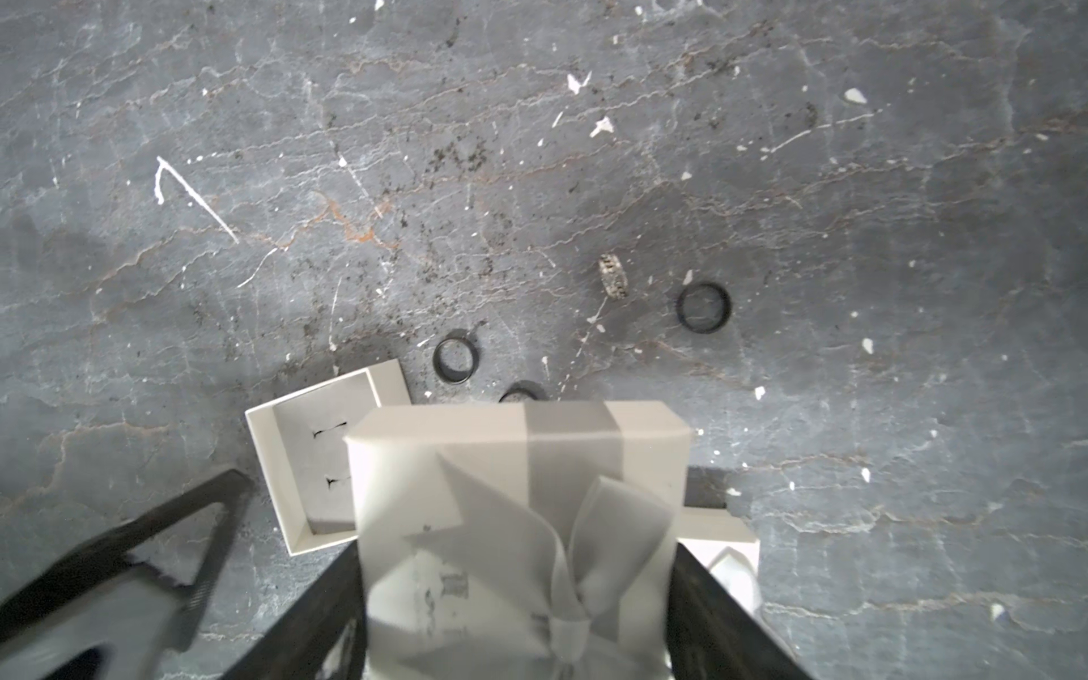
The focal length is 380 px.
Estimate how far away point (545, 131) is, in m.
0.19
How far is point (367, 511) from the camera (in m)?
0.08
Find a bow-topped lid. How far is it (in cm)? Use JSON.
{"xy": [518, 500], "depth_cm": 7.6}
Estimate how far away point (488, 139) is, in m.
0.20
